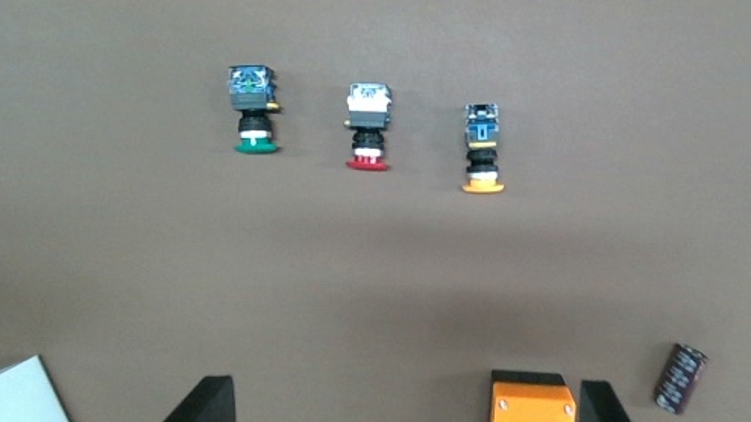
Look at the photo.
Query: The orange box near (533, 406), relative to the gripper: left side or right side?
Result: right
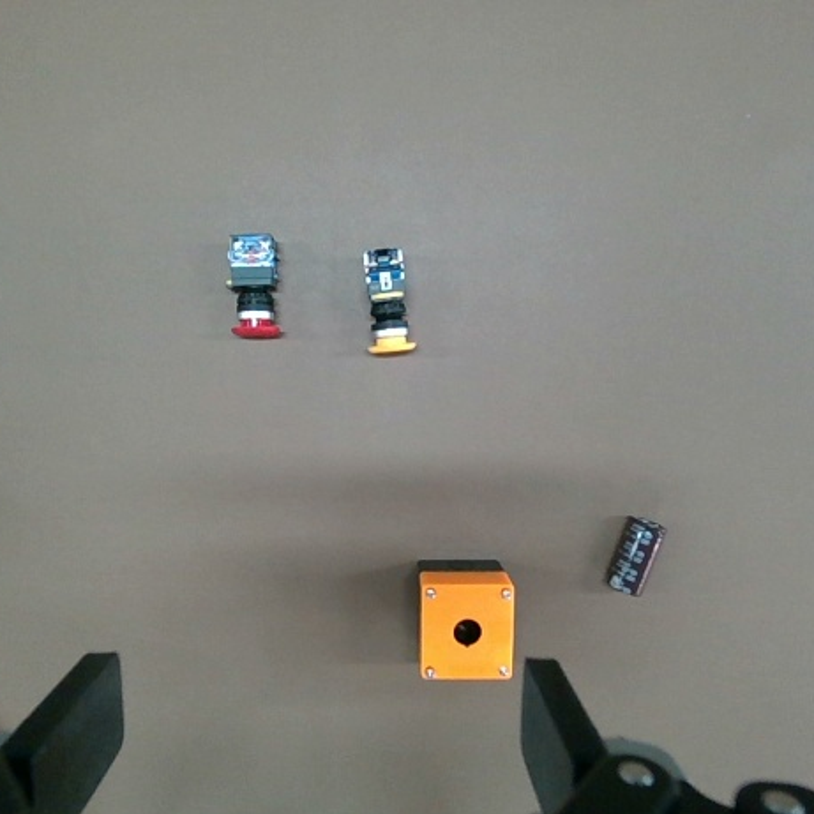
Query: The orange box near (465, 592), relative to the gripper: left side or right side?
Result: right
